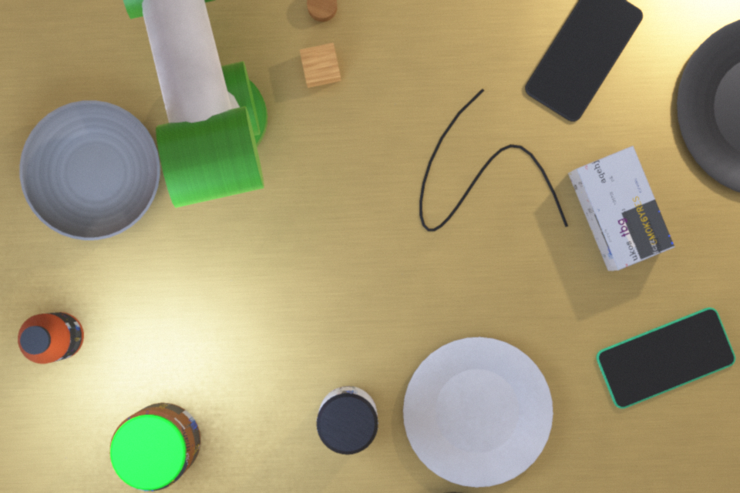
width of the block seen at (x=320, y=65) = 0.04 m
object width the can seen at (x=347, y=420) = 0.06 m
the block seen at (x=320, y=65) z-depth = 1.79 m
